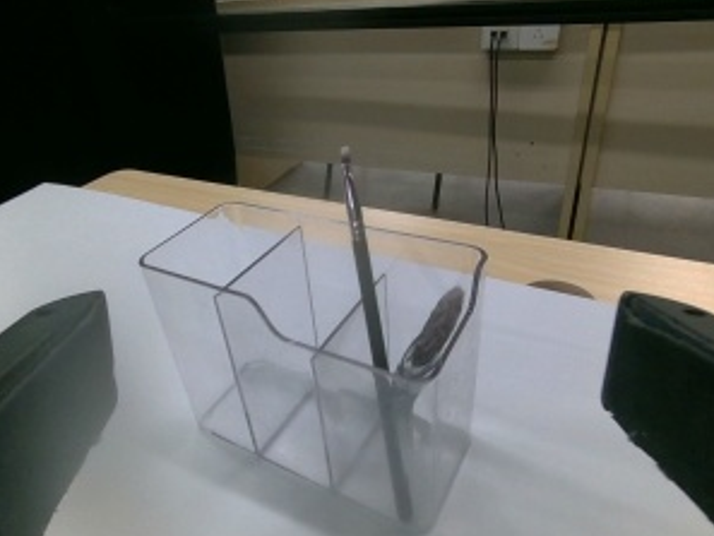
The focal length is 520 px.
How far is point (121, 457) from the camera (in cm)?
25.6
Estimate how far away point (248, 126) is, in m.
1.74
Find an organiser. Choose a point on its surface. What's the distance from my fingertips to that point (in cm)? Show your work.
Where the fingertips would meet: pixel (352, 315), depth ≈ 11.2 cm
Organiser: pixel (364, 426), depth ≈ 18.6 cm
Ahead = object depth − fingertip depth = 18.6 − 11.2 = 7.4 cm
Right of the fingertips ≈ 1.0 cm
Down from the fingertips ≈ 4.5 cm
Distance = √(ahead² + right² + down²) = √(7.4² + 1.0² + 4.5²) = 8.7 cm
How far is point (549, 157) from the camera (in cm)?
135.2
